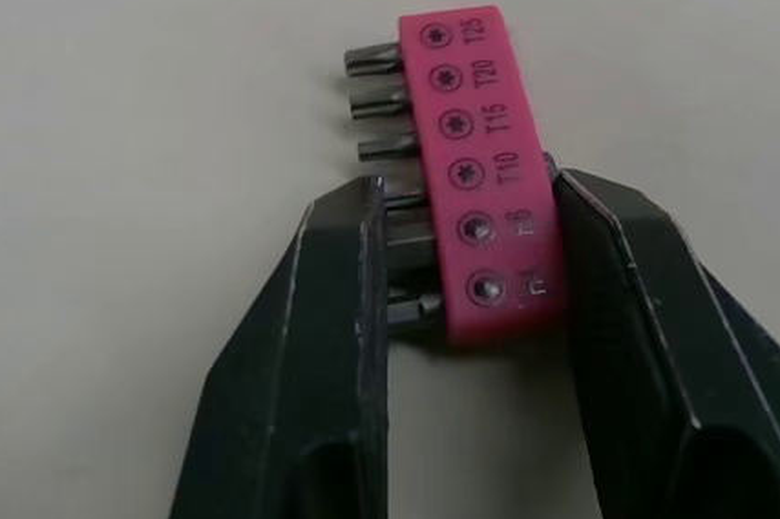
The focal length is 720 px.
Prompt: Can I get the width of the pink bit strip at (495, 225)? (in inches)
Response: Approx. 0.6 in.

